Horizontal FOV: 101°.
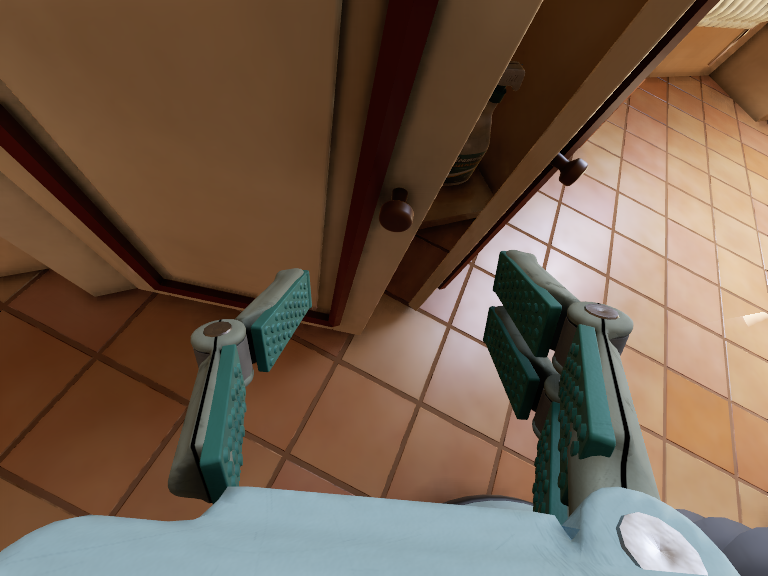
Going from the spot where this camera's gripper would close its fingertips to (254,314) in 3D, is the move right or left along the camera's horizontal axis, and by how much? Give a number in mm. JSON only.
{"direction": "left", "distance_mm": 49}

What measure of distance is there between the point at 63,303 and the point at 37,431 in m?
0.192

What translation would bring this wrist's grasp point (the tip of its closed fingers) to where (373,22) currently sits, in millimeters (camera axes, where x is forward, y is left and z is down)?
(17, 11, -131)

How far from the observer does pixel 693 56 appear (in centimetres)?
129.4

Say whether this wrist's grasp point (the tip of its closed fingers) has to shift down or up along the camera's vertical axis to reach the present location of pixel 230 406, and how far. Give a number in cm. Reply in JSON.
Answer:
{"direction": "down", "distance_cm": 1.9}

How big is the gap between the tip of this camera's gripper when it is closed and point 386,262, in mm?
195

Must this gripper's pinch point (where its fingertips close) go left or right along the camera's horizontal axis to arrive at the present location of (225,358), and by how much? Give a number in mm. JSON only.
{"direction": "left", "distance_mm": 48}

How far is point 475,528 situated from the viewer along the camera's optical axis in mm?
38

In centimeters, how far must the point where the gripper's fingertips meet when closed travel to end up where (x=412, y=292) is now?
53.1

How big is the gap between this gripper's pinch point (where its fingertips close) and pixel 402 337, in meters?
0.492

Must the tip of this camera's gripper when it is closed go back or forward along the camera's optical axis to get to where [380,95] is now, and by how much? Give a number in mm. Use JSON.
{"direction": "forward", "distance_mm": 30}

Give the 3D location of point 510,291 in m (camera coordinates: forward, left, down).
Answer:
(0.117, -0.047, 0.001)

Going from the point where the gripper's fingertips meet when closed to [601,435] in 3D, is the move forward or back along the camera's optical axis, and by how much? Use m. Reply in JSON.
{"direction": "back", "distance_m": 0.081}

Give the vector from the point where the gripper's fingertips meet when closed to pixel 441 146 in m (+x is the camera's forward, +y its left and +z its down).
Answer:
(0.061, -0.029, -0.093)

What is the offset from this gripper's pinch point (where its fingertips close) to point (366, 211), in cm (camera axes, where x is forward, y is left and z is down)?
(11.1, 1.9, -6.6)

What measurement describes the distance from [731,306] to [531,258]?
114.6cm

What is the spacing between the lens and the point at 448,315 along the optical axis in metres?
0.655

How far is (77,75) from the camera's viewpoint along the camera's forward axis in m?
0.187

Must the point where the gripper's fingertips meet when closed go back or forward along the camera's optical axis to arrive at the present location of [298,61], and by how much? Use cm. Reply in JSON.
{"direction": "forward", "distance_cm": 3.1}

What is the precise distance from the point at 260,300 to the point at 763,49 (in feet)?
7.272
